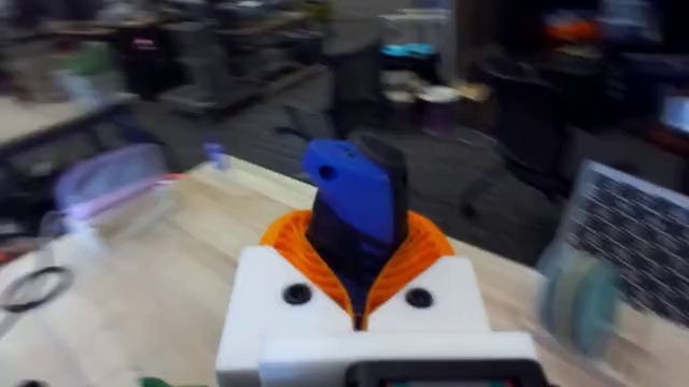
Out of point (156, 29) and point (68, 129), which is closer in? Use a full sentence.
Out of point (156, 29) and point (68, 129), closest to the camera is point (68, 129).
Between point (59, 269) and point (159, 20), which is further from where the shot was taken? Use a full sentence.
Comparing point (159, 20) with point (59, 269), the object at greater depth is point (159, 20).
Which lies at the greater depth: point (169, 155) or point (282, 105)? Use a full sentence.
Comparing how far point (169, 155) and point (282, 105) are from the camera, the farther is point (282, 105).
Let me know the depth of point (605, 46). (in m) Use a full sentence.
Point (605, 46) has a depth from the camera of 3.03 meters.
